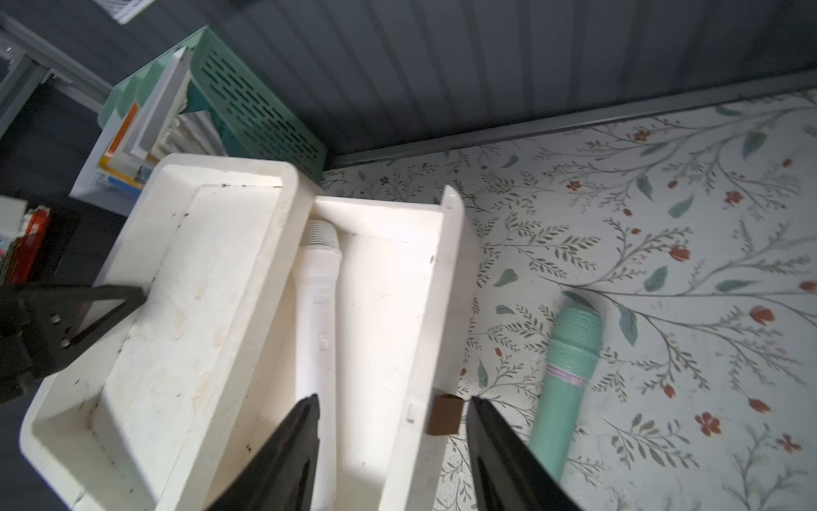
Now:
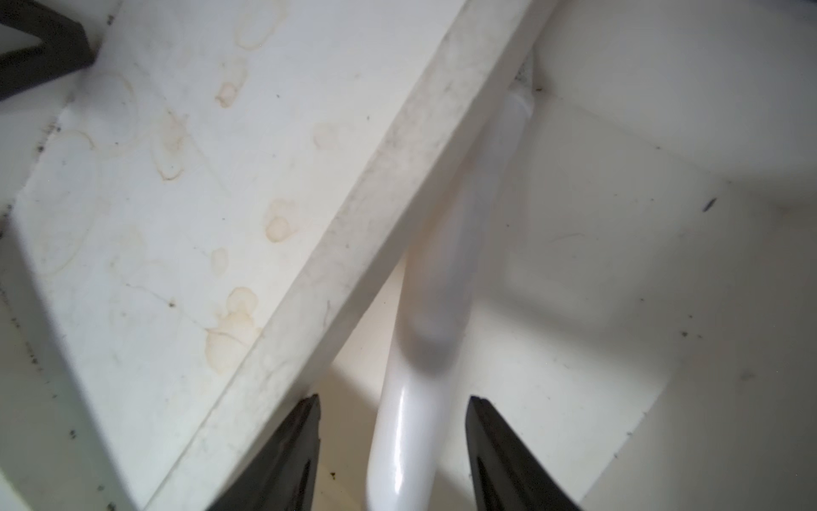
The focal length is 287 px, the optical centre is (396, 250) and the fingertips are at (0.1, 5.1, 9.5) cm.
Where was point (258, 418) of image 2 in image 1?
[209, 417]
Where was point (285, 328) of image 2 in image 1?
[217, 377]
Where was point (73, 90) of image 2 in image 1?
[136, 316]
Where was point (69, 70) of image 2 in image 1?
[135, 308]
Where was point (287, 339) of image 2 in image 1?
[216, 381]
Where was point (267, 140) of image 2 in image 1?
[213, 308]
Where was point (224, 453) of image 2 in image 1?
[197, 440]
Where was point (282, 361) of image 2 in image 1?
[215, 391]
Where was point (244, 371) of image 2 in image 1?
[202, 403]
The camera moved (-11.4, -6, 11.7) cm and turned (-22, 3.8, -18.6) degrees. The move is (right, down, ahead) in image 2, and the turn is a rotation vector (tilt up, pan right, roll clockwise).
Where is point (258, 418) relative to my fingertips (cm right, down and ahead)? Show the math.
In image 1: (209, 417)
Lens distortion: small
With the camera's turn undone = (209, 417) rotated by (22, -3.8, 18.6) degrees = (176, 233)
Disparity in y = 233 - 418 = -185 px
Pixels from centre = 233 - 250 = -17 px
Depth = (focal length * move down - pixels from centre * move ahead) / disparity = (287 * (-6) - (-17) * 11.7) / (-185) = (-1722 - (-198.9)) / (-185) = -1523.1 / (-185) = 8.2 cm
Right of the camera ≈ -3.9 cm
Down from the camera ≈ 4.5 cm
Offset = (right, down, depth) - fingertips = (-3.9, 4.5, 8.2) - (0.1, 5.1, 9.5) = (-4.0, -0.6, -1.3) cm
If I closed now, would that point be between the fingertips? maybe
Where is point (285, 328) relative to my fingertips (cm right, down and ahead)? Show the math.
In image 1: (217, 377)
Lens distortion: small, but non-square pixels can throw off triangulation
Depth ≈ 8.1 cm
Right of the camera ≈ -3.1 cm
Down from the camera ≈ 2.0 cm
Offset = (right, down, depth) - fingertips = (-3.1, 2.0, 8.1) - (0.1, 5.1, 9.5) = (-3.2, -3.1, -1.4) cm
If I closed now, would that point be between the fingertips? no
